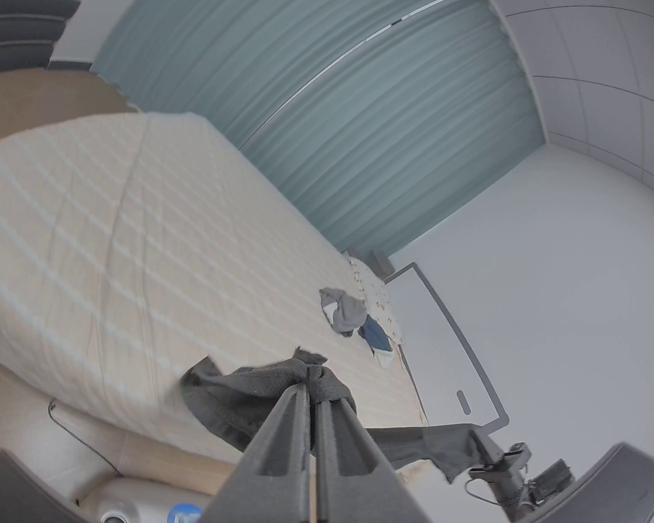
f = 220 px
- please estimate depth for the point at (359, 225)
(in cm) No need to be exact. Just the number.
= 206
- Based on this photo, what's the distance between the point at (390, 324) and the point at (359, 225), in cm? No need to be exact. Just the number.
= 97
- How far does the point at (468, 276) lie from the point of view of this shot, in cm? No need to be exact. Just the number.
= 156
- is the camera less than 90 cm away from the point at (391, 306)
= nope
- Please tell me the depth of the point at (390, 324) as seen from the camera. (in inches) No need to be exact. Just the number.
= 58
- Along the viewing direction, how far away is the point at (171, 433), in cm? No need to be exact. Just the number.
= 28
